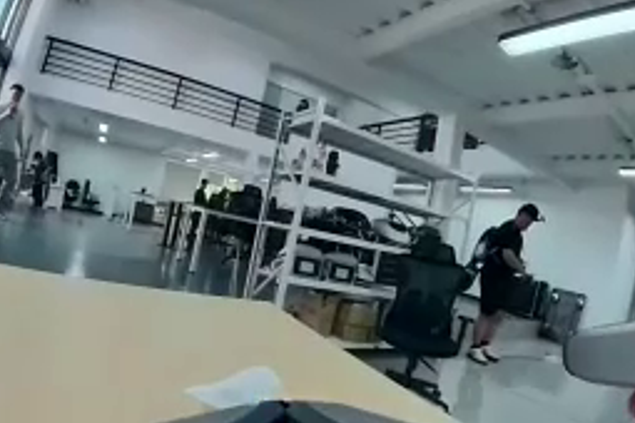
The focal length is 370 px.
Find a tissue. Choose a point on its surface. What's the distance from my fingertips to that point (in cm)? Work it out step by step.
Where the fingertips would meet: at (310, 399), depth ≈ 11.0 cm
Tissue: at (240, 386), depth ≈ 37.0 cm
Ahead = object depth - fingertip depth = 37.0 - 11.0 = 26.0 cm
Right of the fingertips ≈ -5.4 cm
Down from the fingertips ≈ 11.3 cm
Straight-line distance = sqrt(ahead^2 + right^2 + down^2) = sqrt(26.0^2 + (-5.4)^2 + 11.3^2) = 28.9 cm
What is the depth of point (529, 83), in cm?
309.9
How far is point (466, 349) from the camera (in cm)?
373.7
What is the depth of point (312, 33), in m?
2.967
